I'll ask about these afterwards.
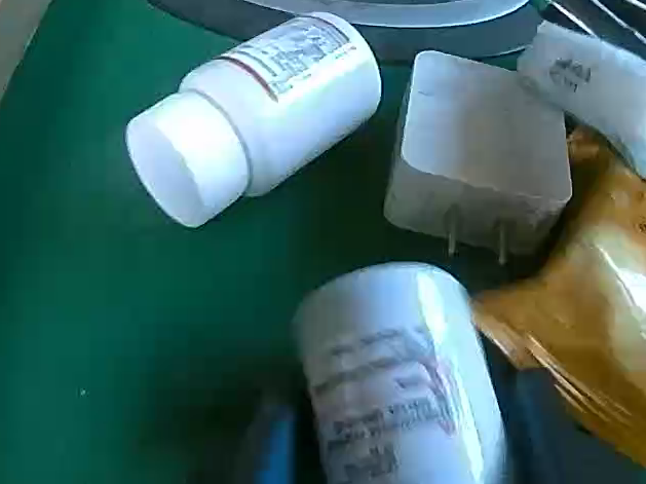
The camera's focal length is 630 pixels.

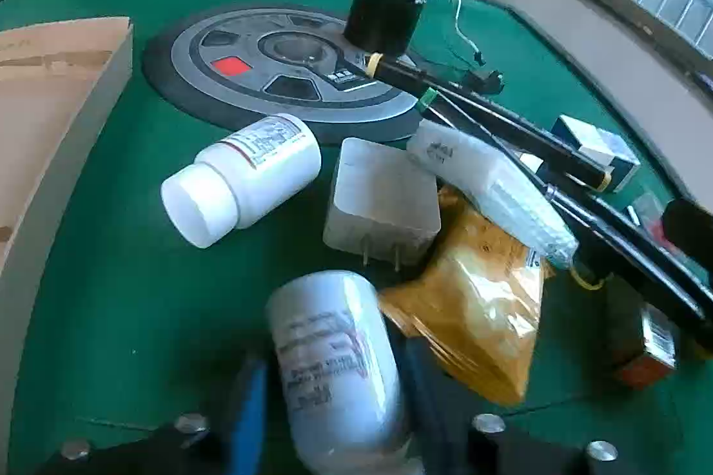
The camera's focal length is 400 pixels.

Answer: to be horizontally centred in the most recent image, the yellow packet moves left.
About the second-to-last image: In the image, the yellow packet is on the right.
